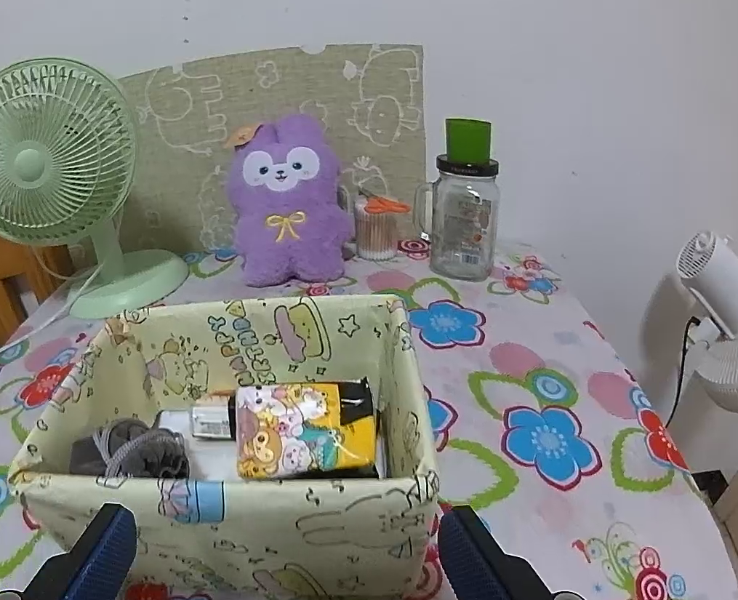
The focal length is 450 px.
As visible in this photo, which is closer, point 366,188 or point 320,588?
point 320,588

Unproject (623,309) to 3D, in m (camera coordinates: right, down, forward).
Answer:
(0.463, -0.006, 0.721)

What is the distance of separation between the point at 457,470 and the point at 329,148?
41.5cm

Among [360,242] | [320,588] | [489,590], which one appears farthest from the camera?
[360,242]

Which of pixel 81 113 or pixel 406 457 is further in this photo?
pixel 81 113

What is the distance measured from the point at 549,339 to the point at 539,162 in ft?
1.014

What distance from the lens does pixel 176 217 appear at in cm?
61.0

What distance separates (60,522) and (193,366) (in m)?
0.150

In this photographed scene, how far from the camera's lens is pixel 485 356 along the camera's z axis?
1.292 ft

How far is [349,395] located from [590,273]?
0.602 m

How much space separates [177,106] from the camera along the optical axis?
0.536 m

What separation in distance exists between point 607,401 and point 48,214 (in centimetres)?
55.8

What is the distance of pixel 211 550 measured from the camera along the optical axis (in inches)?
6.38

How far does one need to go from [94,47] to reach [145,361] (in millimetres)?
497

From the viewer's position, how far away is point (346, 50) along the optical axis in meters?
0.525

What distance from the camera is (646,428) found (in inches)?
12.35

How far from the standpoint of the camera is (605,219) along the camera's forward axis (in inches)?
25.42

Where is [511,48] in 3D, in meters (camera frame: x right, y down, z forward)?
(0.208, -0.352, 0.529)

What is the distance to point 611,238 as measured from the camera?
0.660m

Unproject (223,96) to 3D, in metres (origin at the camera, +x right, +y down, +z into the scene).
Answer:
(-0.178, -0.283, 0.539)

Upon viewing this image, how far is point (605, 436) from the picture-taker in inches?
12.04

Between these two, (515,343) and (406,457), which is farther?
(515,343)

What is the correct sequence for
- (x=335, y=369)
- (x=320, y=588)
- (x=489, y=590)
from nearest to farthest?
(x=489, y=590), (x=320, y=588), (x=335, y=369)
